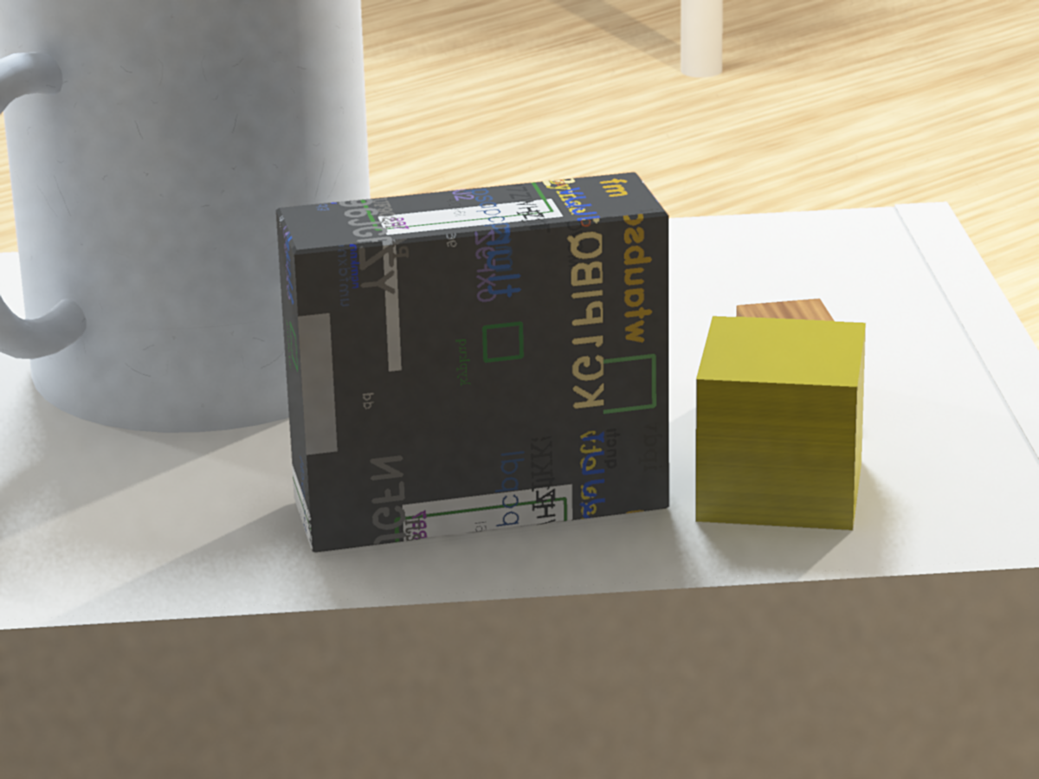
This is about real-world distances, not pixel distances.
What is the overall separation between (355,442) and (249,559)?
3.7 centimetres

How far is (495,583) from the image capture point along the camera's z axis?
629mm

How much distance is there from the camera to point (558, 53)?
1958 mm

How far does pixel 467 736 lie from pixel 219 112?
161mm

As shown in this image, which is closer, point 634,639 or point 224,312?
point 634,639

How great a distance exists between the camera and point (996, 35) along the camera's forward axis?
1971mm

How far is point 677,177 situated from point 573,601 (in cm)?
112.3

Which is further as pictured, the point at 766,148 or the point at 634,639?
the point at 766,148

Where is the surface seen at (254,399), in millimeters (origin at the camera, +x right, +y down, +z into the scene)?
(-67, 3, 704)

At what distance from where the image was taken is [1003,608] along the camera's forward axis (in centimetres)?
63.4

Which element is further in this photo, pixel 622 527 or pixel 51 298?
pixel 51 298

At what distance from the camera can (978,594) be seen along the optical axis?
632 mm

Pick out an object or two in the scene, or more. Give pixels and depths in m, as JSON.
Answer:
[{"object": "box", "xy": [476, 358], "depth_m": 0.632}]

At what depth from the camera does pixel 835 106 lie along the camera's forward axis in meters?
1.84

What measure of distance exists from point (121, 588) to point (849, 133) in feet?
4.00

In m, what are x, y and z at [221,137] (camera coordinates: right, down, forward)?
(-0.072, -0.061, 0.674)

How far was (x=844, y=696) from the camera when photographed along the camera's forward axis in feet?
2.10

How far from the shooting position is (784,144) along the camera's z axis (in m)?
1.78
